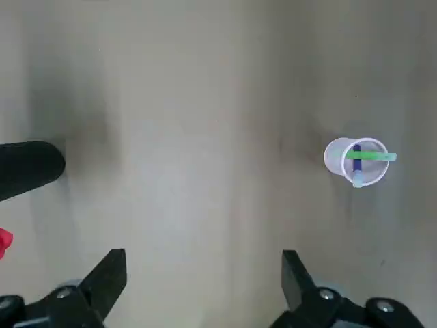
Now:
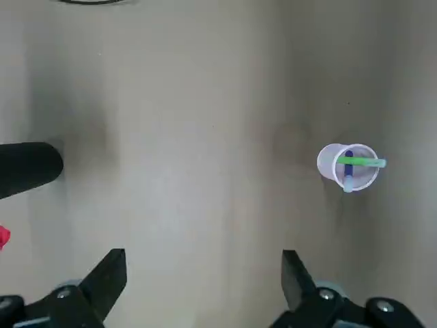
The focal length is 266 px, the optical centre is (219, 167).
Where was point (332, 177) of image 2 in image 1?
[340, 172]
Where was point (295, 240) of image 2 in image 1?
[300, 239]
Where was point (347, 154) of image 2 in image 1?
[355, 149]
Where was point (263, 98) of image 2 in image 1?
[268, 92]
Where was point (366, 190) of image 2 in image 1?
[375, 185]
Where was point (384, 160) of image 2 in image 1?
[394, 154]
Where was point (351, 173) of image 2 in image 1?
[360, 168]
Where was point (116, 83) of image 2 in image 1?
[117, 79]
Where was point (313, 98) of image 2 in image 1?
[319, 92]
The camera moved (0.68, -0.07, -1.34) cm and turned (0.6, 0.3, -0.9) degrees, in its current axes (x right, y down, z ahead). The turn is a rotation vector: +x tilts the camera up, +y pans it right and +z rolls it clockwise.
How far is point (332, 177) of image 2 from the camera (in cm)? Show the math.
In image 1: (340, 172)
Lens distortion: small
Corrected for the turn = (340, 172) rotated by (-0.6, -0.3, 0.9) degrees = (338, 177)
Disparity in x = 338 - 332 = 6 px, too small to triangulate
Depth by eye ~ 53.4 cm
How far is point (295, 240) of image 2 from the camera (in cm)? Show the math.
In image 1: (300, 239)
Lens distortion: small
Corrected for the turn = (300, 239) rotated by (-0.6, -0.3, 0.9) degrees = (298, 243)
Disparity in x = 298 - 295 = 3 px, too small to triangulate
Depth by eye ~ 62.7 cm
